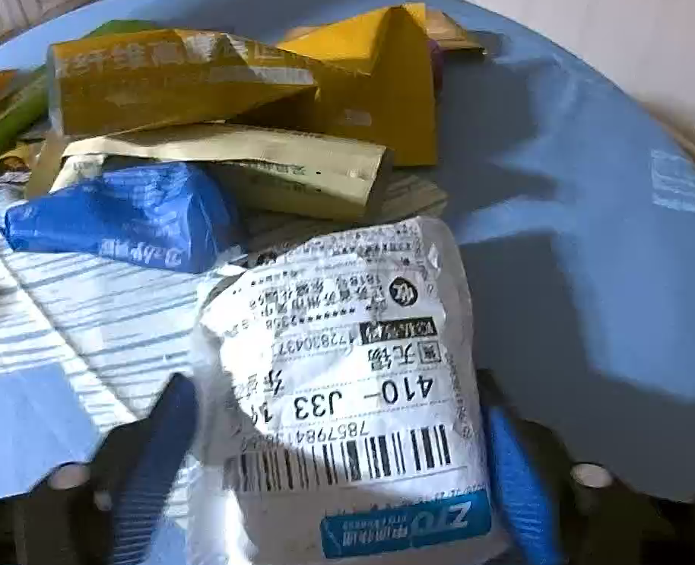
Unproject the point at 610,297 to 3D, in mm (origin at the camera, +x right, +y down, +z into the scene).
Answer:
(89, 6, 141)

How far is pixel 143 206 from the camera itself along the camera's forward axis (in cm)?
13.4

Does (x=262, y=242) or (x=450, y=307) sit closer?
(x=450, y=307)

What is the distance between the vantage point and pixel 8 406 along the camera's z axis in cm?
12.7

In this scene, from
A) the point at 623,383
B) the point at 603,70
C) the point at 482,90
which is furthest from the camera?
the point at 603,70

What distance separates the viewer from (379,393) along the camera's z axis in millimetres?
95

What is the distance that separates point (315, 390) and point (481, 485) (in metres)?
0.040

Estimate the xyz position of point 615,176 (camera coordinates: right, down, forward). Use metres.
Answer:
(0.112, -0.043, 0.170)

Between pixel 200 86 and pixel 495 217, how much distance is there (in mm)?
109

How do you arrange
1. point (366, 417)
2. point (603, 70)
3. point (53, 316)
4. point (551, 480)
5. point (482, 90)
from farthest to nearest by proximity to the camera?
point (603, 70) → point (482, 90) → point (53, 316) → point (366, 417) → point (551, 480)

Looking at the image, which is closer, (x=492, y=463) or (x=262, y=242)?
(x=492, y=463)

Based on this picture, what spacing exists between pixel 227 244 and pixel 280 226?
0.082 feet

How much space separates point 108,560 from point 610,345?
0.472ft

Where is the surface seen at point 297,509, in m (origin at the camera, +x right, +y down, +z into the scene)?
(-0.010, 0.046, 0.088)

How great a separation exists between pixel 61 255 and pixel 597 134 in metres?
0.234

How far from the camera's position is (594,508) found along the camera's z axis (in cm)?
6.5

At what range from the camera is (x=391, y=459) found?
0.293 feet

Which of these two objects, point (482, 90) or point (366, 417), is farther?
point (482, 90)

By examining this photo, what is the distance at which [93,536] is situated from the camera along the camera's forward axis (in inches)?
2.43

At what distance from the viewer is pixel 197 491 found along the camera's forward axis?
102mm

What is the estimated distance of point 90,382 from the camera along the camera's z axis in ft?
0.437

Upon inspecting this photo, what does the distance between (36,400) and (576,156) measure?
8.90 inches

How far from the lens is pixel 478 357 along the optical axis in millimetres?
134
